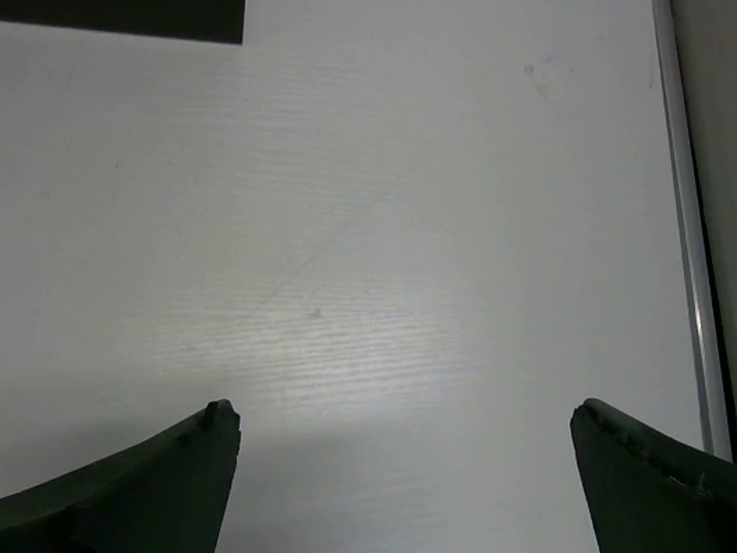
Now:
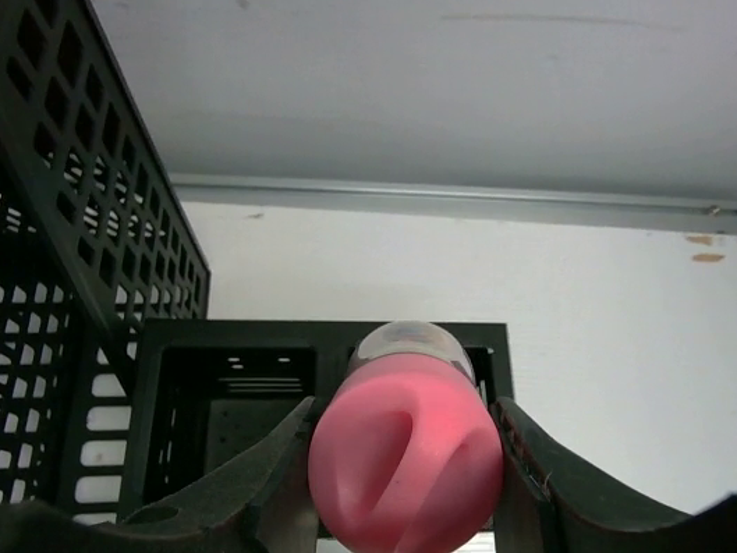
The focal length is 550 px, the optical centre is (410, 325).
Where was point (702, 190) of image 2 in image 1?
out of view
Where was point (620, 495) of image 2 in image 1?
on the gripper
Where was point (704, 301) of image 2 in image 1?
out of view
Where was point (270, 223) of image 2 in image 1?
out of view
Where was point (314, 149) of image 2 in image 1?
out of view
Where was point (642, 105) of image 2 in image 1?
out of view
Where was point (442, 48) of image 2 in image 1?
out of view
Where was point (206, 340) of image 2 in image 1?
out of view
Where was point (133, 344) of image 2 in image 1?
out of view
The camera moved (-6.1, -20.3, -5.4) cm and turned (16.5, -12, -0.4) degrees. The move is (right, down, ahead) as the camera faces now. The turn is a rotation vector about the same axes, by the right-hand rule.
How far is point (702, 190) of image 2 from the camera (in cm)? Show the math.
In image 1: out of view, so can't triangulate
Estimated depth: about 53.6 cm
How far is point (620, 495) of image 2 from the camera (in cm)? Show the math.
In image 1: it moves with the camera, so can't triangulate
Estimated depth: about 8.2 cm
